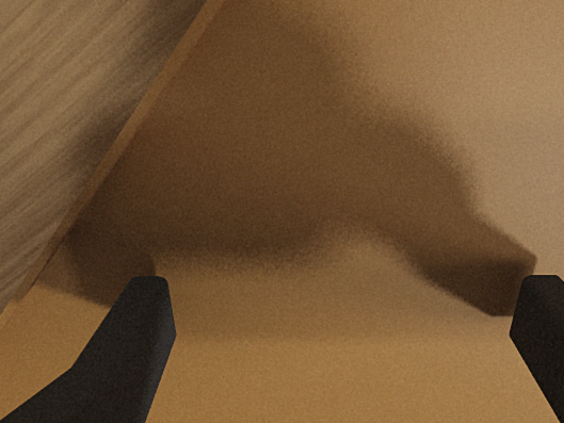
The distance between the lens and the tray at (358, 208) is 109 mm.
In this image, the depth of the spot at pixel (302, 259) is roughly 117 mm.
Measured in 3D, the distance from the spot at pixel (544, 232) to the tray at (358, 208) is 46 mm.
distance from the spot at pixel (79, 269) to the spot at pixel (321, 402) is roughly 81 mm
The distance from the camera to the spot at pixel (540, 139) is 99 mm.
